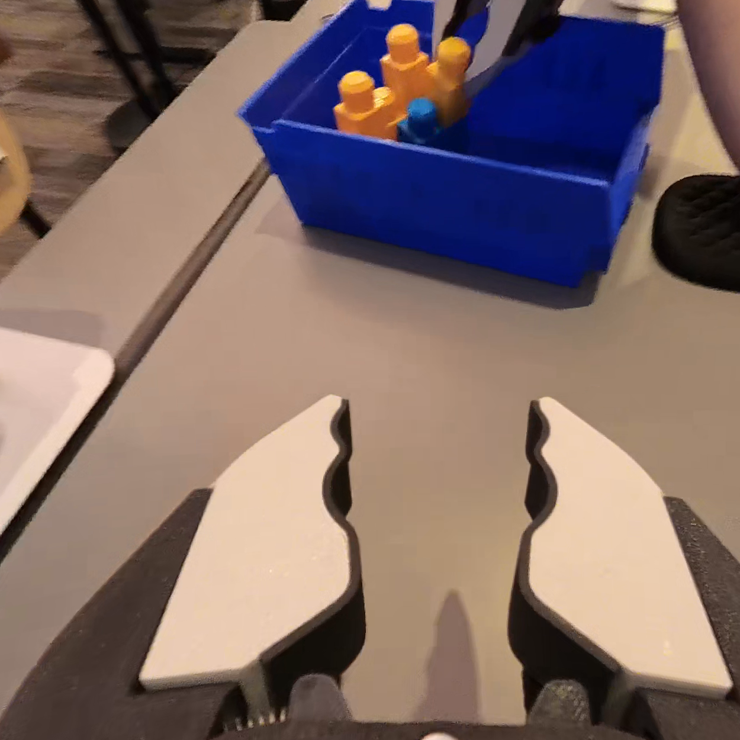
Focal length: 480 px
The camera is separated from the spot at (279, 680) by 0.062 m.
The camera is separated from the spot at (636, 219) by 0.418 m.
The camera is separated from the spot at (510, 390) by 0.337 m.
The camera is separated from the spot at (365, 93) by 0.417 m.
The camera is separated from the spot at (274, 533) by 0.083 m.
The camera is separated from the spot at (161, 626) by 0.068 m.
